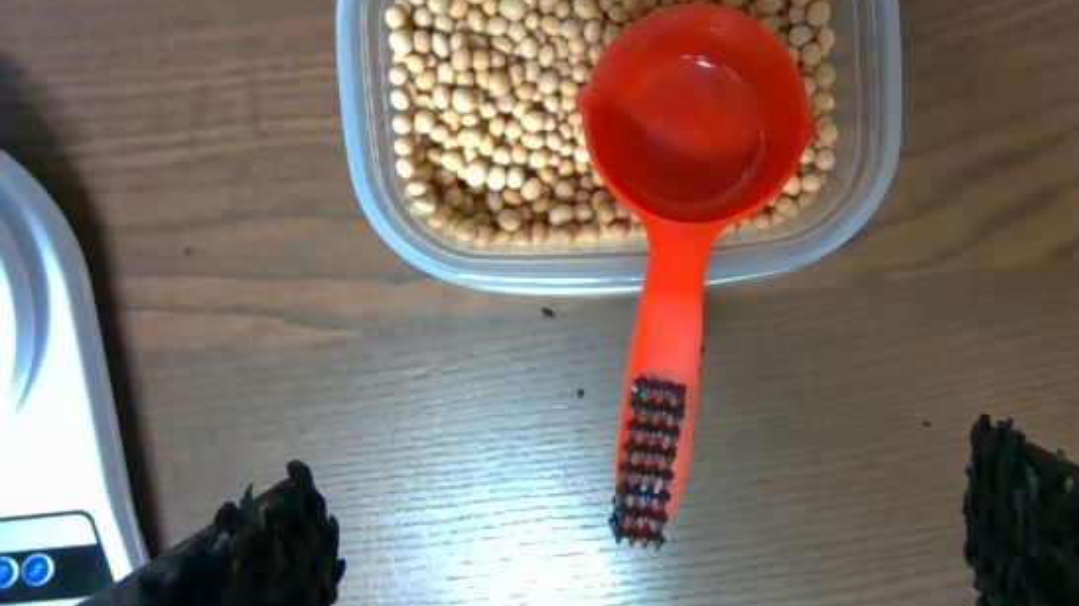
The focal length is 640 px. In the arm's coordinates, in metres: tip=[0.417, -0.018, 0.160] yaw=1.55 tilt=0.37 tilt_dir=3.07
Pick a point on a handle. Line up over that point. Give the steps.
Handle: at (663, 360)
Spot straight below the gripper: (620, 379)
Gap right in the image: about 0.012 m
Gap up in the image: about 0.005 m
Image right, in the arm's axes = (cos(yaw), sin(yaw)) = (cos(1.55), sin(1.55)) = (0.021, 1.000)
Image up, in the arm's axes = (-sin(yaw), cos(yaw)) = (-1.000, 0.021)
Move = gap right * image right + gap up * image up = 0.012 * (0.021, 1.000) + 0.005 * (-1.000, 0.021) = (-0.005, 0.012) m
Goal = tip + move = (0.417, -0.018) + (-0.005, 0.012) = (0.412, -0.006) m
Length of the move = sqrt((-0.005)^2 + 0.012^2) = 0.013 m
Lined up already (within 0.02 m)? 0.013 < 0.02, so yes
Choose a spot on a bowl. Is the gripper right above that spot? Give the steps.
Bowl: at (756, 253)
Spot straight below the gripper: (620, 379)
Gap right in the image: about 0.041 m
Gap up in the image: about 0.036 m
Image right, in the arm's axes = (cos(yaw), sin(yaw)) = (cos(1.55), sin(1.55)) = (0.021, 1.000)
Image up, in the arm's axes = (-sin(yaw), cos(yaw)) = (-1.000, 0.021)
Move = gap right * image right + gap up * image up = 0.041 * (0.021, 1.000) + 0.036 * (-1.000, 0.021) = (-0.035, 0.042) m
Goal = tip + move = (0.417, -0.018) + (-0.035, 0.042) = (0.382, 0.024) m
Length of the move = sqrt((-0.035)^2 + 0.042^2) = 0.055 m
Lined up (within 0.02 m)? 0.055 >= 0.02, so no
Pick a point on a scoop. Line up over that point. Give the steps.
Scoop: at (699, 129)
Spot straight below the gripper: (620, 379)
Gap right in the image: about 0.023 m
Gap up in the image: about 0.074 m
Image right, in the arm's axes = (cos(yaw), sin(yaw)) = (cos(1.55), sin(1.55)) = (0.021, 1.000)
Image up, in the arm's axes = (-sin(yaw), cos(yaw)) = (-1.000, 0.021)
Move = gap right * image right + gap up * image up = 0.023 * (0.021, 1.000) + 0.074 * (-1.000, 0.021) = (-0.074, 0.025) m
Goal = tip + move = (0.417, -0.018) + (-0.074, 0.025) = (0.343, 0.007) m
Length of the move = sqrt((-0.074)^2 + 0.025^2) = 0.078 m
Lined up already (within 0.02 m)? 0.078 >= 0.02, so no
